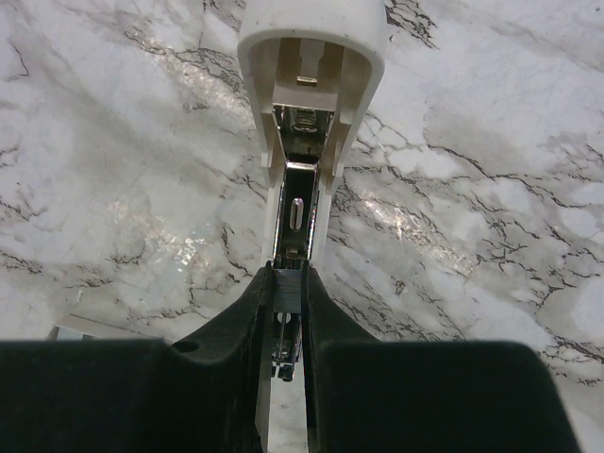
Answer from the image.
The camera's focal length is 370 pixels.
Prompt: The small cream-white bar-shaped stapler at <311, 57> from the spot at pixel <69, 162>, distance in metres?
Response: Around 0.158 meters.

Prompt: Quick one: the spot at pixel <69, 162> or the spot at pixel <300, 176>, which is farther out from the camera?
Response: The spot at pixel <69, 162>.

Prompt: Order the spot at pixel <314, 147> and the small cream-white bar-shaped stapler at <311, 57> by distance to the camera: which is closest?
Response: The small cream-white bar-shaped stapler at <311, 57>.

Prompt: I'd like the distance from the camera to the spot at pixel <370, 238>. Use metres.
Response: Around 0.185 meters.

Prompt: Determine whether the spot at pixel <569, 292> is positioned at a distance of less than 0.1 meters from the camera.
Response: No.

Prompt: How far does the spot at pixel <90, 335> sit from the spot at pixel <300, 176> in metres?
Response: Around 0.131 meters.

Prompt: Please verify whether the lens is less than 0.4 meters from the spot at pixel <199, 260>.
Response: Yes.

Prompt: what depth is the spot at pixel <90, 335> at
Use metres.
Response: Around 0.177 meters.

